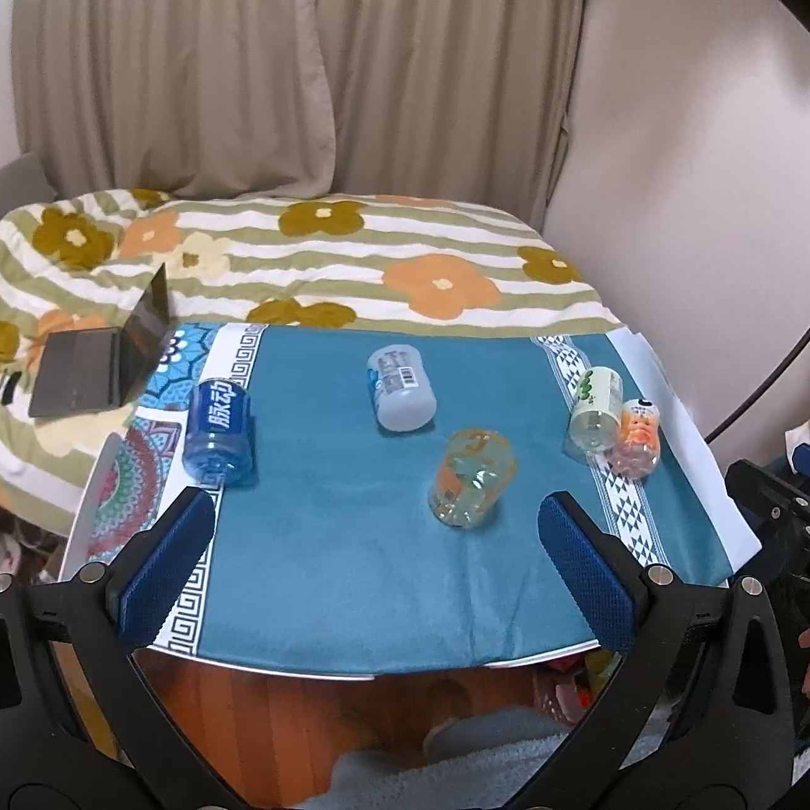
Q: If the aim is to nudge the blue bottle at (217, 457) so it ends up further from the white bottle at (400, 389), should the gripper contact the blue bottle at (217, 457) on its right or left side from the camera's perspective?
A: right
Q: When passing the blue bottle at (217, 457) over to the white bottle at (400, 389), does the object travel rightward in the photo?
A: yes
